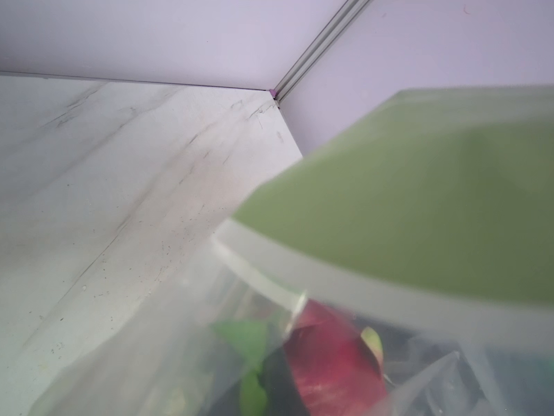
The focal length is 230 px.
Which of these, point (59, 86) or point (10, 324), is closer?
point (10, 324)

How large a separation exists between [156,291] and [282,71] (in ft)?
1.95

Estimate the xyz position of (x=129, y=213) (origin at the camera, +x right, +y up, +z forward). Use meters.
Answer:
(-0.207, -0.006, 0.309)

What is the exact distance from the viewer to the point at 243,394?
112 mm

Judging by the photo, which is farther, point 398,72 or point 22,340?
point 398,72

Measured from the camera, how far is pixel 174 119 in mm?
412

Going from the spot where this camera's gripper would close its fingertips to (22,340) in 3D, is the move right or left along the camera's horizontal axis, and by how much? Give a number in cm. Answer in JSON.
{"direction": "left", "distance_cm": 23.9}

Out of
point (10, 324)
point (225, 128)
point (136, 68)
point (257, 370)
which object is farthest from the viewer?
point (225, 128)

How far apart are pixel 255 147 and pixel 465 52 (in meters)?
0.42

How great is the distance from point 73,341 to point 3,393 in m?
0.06

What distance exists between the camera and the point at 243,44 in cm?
47.5

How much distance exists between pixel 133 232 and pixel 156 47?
29.4 cm

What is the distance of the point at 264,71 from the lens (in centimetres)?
59.2

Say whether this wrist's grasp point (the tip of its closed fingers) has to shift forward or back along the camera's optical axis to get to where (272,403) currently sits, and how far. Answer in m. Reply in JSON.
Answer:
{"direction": "back", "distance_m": 0.035}

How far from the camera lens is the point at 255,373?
0.497 ft

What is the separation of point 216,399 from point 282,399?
0.694 ft

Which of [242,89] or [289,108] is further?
[289,108]

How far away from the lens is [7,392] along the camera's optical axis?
19.0 cm

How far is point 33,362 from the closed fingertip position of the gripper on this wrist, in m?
0.27

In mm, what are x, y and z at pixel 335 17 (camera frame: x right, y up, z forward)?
(132, 410, 547)

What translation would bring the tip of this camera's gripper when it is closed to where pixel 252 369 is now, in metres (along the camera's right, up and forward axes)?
(-0.009, -0.058, 0.072)

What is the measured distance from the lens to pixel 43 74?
30.6 centimetres

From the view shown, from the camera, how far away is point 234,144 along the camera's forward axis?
0.49m

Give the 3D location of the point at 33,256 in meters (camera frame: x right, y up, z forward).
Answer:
(-0.264, -0.049, 0.228)

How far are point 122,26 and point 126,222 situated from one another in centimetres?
26.6

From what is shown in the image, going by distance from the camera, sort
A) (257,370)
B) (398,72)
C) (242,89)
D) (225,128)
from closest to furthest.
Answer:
(257,370)
(225,128)
(398,72)
(242,89)

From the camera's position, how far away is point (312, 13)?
1.657 feet
